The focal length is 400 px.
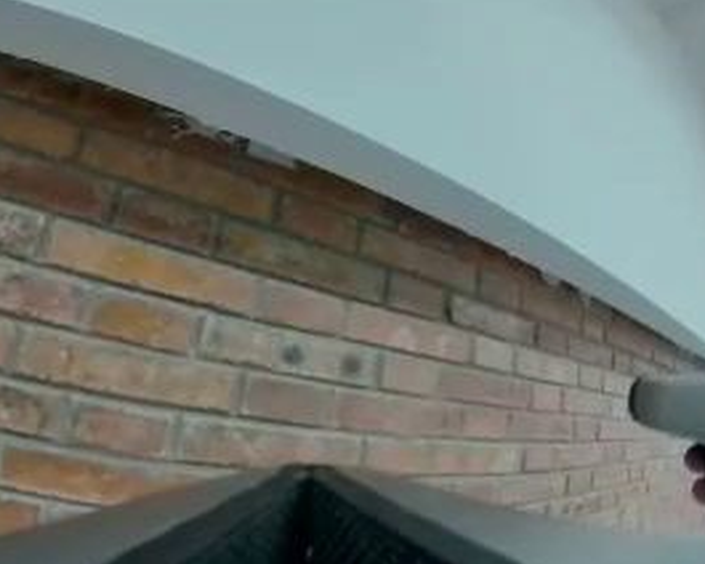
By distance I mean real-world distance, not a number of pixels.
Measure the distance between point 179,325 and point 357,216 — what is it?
0.266 meters

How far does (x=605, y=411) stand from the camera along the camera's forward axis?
0.862 meters

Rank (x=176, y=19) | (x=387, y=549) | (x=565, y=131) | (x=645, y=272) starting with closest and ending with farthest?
1. (x=387, y=549)
2. (x=176, y=19)
3. (x=565, y=131)
4. (x=645, y=272)

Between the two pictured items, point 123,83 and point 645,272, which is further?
point 645,272

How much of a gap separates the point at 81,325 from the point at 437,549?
384mm

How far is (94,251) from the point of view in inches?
13.65

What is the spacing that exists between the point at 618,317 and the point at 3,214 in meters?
1.211

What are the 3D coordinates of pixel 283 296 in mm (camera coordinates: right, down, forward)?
(-79, 17, 454)

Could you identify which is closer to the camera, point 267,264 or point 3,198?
point 3,198

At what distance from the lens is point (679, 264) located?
0.878m

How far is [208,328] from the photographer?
1.323 ft

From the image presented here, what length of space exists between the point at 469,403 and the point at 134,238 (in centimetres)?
51.9

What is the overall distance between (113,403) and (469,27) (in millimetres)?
631

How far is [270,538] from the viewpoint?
0.275ft

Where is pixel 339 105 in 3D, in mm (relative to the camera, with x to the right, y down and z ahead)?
(-11, -166, 357)

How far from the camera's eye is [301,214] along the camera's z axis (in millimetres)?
480

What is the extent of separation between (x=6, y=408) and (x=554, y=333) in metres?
0.860

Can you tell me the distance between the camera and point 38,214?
1.046 ft

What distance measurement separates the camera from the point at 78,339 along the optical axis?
1.082ft

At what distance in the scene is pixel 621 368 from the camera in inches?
36.60

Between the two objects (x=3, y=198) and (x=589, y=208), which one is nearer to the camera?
(x=3, y=198)

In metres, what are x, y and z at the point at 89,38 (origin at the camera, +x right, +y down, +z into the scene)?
(-0.219, -0.209, 0.265)

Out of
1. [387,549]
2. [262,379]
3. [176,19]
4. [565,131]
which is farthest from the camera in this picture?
[565,131]
